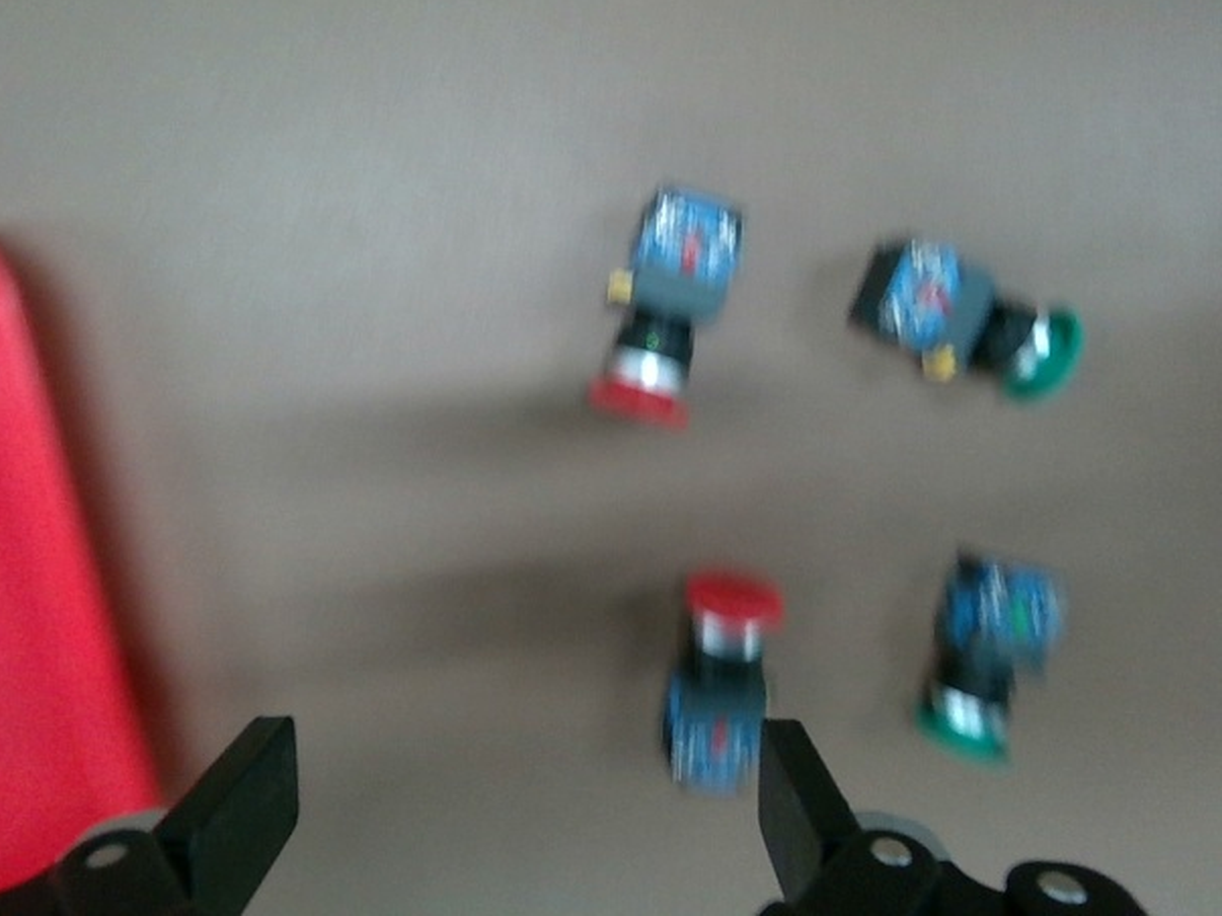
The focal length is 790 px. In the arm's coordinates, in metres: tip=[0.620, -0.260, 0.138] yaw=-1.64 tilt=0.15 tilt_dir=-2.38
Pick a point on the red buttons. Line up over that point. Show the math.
Red buttons: pixel (665, 309)
Spot straight below the gripper: (511, 529)
Error right in the picture ≈ 0.055 m
Error up in the picture ≈ 0.084 m
Picture right, in the arm's axes = (cos(yaw), sin(yaw)) = (cos(-1.64), sin(-1.64)) = (-0.069, -0.998)
Picture up, in the arm's axes = (-sin(yaw), cos(yaw)) = (0.998, -0.069)
Move = error right × picture right + error up × picture up = 0.055 × (-0.069, -0.998) + 0.084 × (0.998, -0.069) = (0.080, -0.061) m
Goal = tip + move = (0.620, -0.260) + (0.080, -0.061) = (0.700, -0.321) m
Distance to move = √(0.080² + (-0.061)²) = 0.101 m
Lined up before moving (within 0.02 m)? 0.101 ≥ 0.02, so no
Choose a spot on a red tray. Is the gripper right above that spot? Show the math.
Red tray: pixel (7, 592)
Spot straight below the gripper: (511, 529)
Error right in the picture ≈ -0.183 m
Error up in the picture ≈ -0.012 m
Picture right, in the arm's axes = (cos(yaw), sin(yaw)) = (cos(-1.64), sin(-1.64)) = (-0.069, -0.998)
Picture up, in the arm's axes = (-sin(yaw), cos(yaw)) = (0.998, -0.069)
Move = error right × picture right + error up × picture up = -0.183 × (-0.069, -0.998) + (-0.012) × (0.998, -0.069) = (0.001, 0.183) m
Goal = tip + move = (0.620, -0.260) + (0.001, 0.183) = (0.621, -0.077) m
Distance to move = √(0.001² + 0.183²) = 0.183 m
Lined up (within 0.02 m)? 0.183 ≥ 0.02, so no
